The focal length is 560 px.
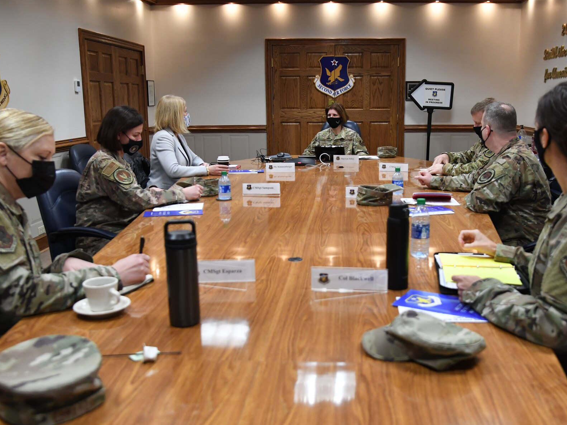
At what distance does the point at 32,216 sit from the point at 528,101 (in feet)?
20.6

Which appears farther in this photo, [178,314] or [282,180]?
[282,180]

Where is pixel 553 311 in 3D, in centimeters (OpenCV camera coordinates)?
(63, 23, 129)

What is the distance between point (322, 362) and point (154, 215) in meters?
1.81

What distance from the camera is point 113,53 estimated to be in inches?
276

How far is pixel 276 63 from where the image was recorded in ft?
27.1

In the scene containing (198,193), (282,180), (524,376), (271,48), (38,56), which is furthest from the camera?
(271,48)

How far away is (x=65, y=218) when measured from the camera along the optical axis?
301 centimetres

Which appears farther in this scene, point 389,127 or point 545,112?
point 389,127

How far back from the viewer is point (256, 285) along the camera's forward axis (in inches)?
70.2

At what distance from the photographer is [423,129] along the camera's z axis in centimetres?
830

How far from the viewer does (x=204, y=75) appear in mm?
8402

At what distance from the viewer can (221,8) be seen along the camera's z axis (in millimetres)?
8196

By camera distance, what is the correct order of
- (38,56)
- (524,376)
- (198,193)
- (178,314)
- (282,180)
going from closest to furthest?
(524,376)
(178,314)
(198,193)
(282,180)
(38,56)

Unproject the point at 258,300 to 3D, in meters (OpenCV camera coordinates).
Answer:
(-0.07, 0.26, 1.65)

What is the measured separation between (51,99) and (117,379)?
494cm

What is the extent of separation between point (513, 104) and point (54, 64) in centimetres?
613

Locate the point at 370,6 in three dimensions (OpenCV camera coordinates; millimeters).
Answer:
(1245, -2951, 8045)

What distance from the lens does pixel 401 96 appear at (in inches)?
323

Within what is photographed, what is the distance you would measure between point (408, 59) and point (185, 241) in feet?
24.3

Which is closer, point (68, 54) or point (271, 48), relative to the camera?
point (68, 54)

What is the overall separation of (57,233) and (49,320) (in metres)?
1.39

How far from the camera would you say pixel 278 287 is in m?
1.76
